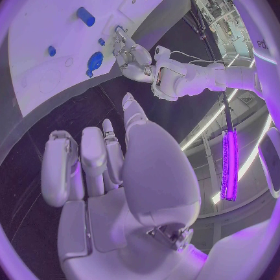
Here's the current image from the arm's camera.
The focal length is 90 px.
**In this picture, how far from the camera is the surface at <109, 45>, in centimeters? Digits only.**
21.1

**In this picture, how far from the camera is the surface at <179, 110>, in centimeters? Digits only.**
108.3

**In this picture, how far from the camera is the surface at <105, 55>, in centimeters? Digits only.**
24.3

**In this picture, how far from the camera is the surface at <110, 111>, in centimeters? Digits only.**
95.4

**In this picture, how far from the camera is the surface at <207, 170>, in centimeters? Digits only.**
219.1

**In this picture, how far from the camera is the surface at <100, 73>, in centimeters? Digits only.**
32.1

